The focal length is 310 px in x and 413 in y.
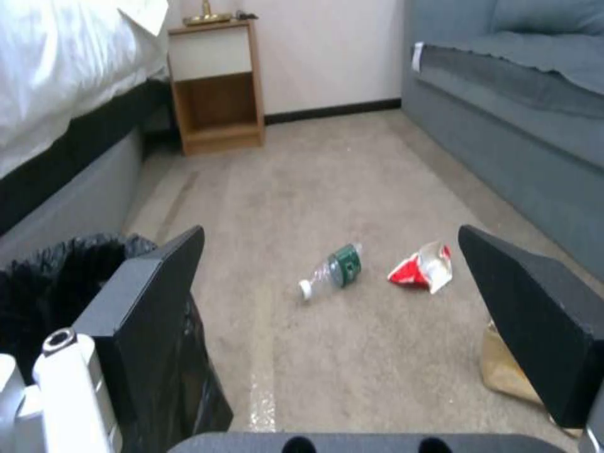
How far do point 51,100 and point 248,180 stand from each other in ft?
2.17

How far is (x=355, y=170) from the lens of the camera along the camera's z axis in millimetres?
1219

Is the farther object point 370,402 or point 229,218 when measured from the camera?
point 229,218

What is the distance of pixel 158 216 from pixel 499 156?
1.12m

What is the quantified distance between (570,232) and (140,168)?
60.15 inches

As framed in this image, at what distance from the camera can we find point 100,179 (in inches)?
35.91

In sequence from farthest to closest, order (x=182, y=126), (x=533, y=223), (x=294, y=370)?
1. (x=182, y=126)
2. (x=533, y=223)
3. (x=294, y=370)

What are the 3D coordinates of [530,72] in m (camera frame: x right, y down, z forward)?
(0.570, -0.300, 0.767)

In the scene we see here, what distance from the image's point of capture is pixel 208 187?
4.020 ft

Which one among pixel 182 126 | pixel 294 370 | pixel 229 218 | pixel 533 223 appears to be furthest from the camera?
pixel 182 126

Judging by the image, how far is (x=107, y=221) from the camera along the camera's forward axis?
0.93 meters

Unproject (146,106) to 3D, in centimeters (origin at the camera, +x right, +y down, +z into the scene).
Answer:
(-69.0, -40.8, 134.2)

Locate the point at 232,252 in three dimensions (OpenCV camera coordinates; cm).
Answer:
(-20.1, 4.6, 86.5)

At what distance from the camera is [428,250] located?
27.51 inches

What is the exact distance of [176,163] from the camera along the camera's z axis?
146.3cm

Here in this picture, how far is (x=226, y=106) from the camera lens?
1746 millimetres

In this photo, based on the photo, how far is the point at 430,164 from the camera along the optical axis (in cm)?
120.6

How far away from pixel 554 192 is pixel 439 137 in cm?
64.6

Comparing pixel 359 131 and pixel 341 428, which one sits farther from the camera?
pixel 359 131

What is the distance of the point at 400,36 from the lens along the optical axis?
1.73m

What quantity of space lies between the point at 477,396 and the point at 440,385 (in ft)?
0.18

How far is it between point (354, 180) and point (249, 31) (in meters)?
0.71

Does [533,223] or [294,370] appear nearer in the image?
[294,370]
